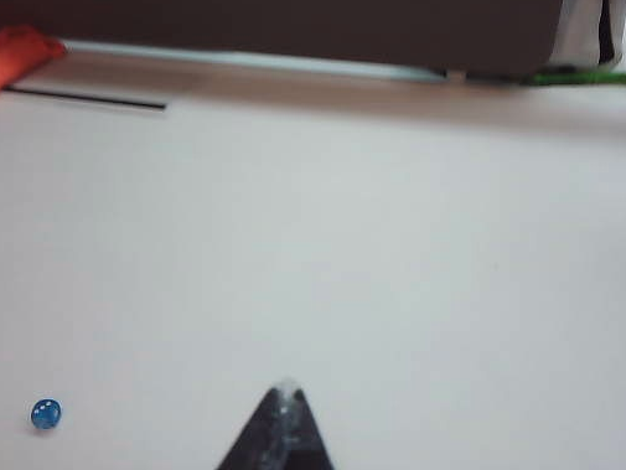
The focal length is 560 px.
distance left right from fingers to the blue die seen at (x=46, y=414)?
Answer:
Left 158 millimeters
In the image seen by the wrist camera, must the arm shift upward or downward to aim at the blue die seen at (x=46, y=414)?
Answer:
Down
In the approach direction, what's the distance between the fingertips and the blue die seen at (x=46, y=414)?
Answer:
Around 134 millimeters
